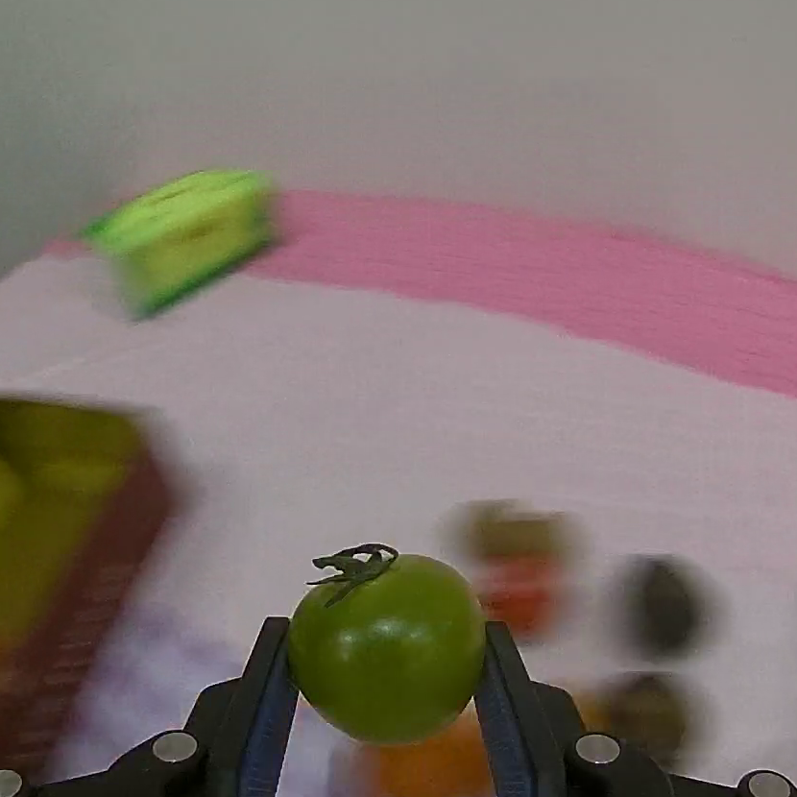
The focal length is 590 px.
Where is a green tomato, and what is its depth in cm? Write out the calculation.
Location: (388, 640)
Edges: (291, 622), (480, 670)
Size in the image = sqrt((480 - 291)^2 + (670 - 622)^2) = 195 px
Real size: about 3.5 cm
Depth = focal length * real size / size in the image = 590 * 3.5 / 195 = 10.6 cm
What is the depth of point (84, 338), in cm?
39.4
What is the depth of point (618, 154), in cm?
36.1
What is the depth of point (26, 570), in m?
0.255
